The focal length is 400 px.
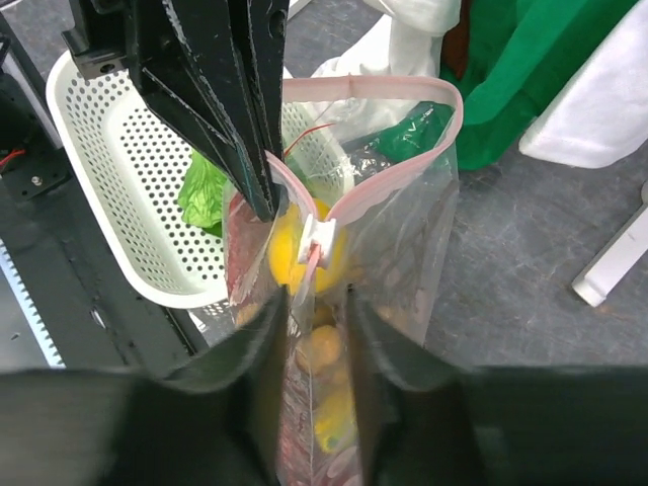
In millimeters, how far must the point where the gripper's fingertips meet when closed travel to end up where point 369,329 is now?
48

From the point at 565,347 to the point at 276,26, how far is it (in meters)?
0.434

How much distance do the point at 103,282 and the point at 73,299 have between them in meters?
0.036

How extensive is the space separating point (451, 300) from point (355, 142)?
220 mm

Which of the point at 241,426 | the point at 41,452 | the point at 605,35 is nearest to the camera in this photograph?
the point at 41,452

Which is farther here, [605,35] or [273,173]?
[605,35]

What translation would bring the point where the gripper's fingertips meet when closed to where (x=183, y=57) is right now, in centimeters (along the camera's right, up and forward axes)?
(-5.4, 9.7, 1.0)

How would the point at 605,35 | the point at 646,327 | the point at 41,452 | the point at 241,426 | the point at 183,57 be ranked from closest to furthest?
the point at 41,452
the point at 241,426
the point at 183,57
the point at 605,35
the point at 646,327

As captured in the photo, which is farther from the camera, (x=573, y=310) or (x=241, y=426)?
(x=573, y=310)

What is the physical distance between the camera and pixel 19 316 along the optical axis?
435mm

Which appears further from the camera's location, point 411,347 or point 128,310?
point 128,310

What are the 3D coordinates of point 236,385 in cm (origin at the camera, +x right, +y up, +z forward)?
(-1.4, -2.3, 6.5)

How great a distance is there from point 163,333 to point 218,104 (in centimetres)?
34.8

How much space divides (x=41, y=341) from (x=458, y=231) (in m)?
0.481

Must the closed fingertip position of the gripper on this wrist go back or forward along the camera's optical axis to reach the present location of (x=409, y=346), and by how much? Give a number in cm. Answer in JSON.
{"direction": "back", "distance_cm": 5.7}

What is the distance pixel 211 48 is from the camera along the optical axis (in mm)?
128

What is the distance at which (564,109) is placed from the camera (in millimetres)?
207

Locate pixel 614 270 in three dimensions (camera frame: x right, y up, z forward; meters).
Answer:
(0.316, -0.029, 0.424)

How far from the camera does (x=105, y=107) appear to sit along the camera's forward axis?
501 millimetres

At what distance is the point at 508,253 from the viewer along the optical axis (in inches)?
17.82

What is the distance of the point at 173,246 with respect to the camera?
1.492 feet

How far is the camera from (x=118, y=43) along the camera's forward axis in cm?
16.1

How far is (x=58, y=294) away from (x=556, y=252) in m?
0.569

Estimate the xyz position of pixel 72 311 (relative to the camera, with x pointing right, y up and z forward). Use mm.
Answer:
(-277, -74, 435)

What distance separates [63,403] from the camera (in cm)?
3.3

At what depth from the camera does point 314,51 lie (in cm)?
55.1

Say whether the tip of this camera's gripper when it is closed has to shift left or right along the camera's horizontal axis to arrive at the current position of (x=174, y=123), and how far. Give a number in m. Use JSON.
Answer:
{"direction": "left", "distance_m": 0.065}
